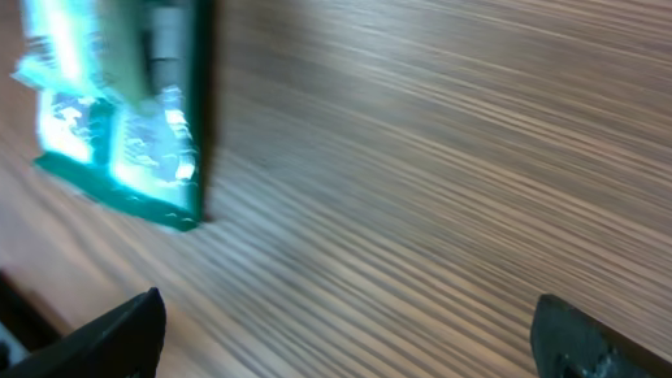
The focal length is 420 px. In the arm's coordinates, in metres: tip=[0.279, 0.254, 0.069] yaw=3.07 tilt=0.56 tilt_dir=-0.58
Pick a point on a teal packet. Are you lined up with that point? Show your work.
Teal packet: at (122, 152)
Where the gripper would land: (448, 219)
Offset right in the picture: about -0.189 m
Offset up in the picture: about 0.012 m
Picture right, in the arm's axes = (cos(yaw), sin(yaw)) = (cos(3.07), sin(3.07)) = (-0.997, 0.072)
Picture up, in the arm's axes = (-sin(yaw), cos(yaw)) = (-0.072, -0.997)
Move = offset right * picture right + offset up * picture up = -0.189 * (-0.997, 0.072) + 0.012 * (-0.072, -0.997) = (0.188, -0.026) m
Target = tip + move = (0.279, 0.254) + (0.188, -0.026) = (0.467, 0.228) m
Distance to move = sqrt(0.188^2 + (-0.026)^2) = 0.190 m
Lined up (within 0.02 m)? 0.190 >= 0.02, so no
